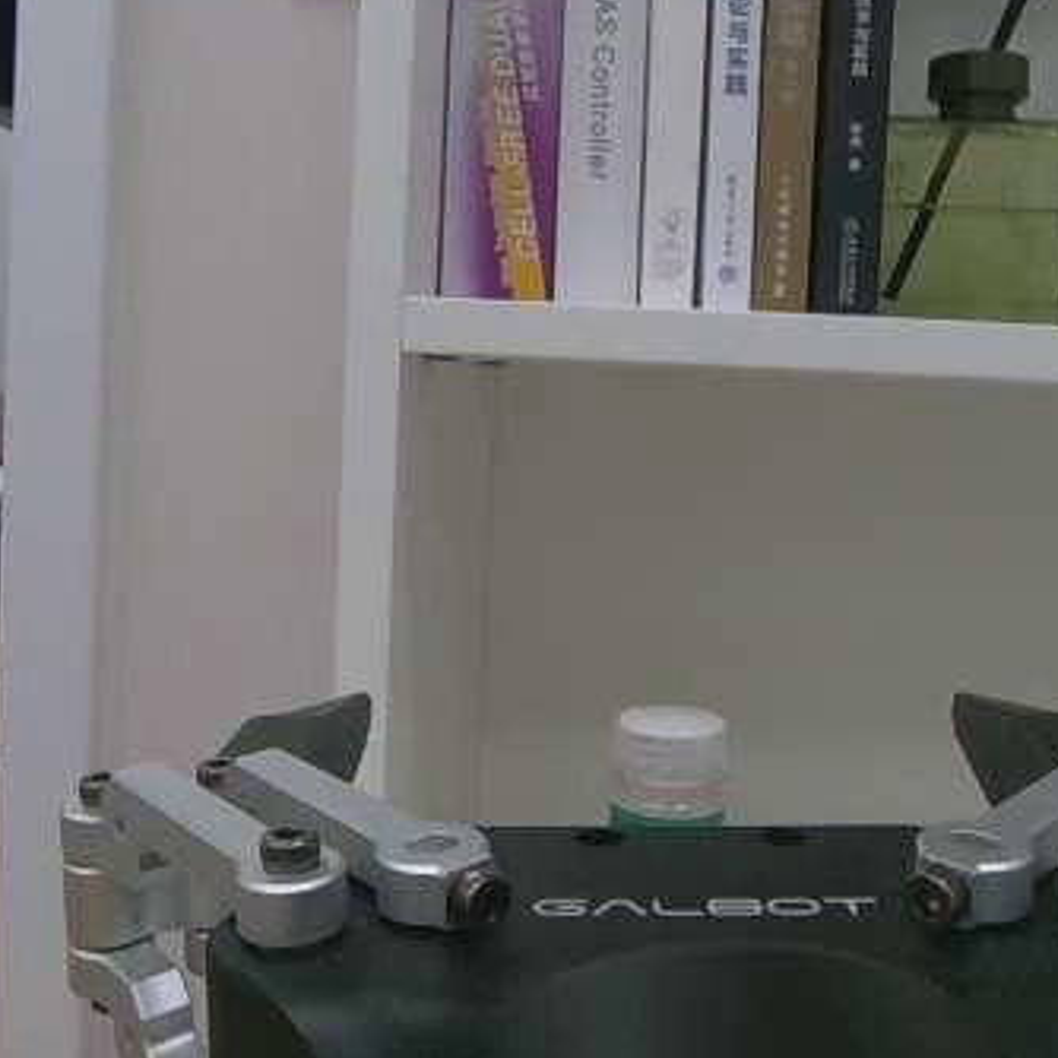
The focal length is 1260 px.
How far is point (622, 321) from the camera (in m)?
0.410
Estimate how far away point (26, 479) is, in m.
0.654
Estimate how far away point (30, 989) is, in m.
0.663
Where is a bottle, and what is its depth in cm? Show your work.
Location: (669, 749)
Edges: (616, 768), (730, 768)
Span in the image = 730 − 616 = 114 px
True span ≈ 4.0 cm
Depth = focal length × true span ÷ span in the image = 1260 × 4.0 ÷ 114 = 44.2 cm
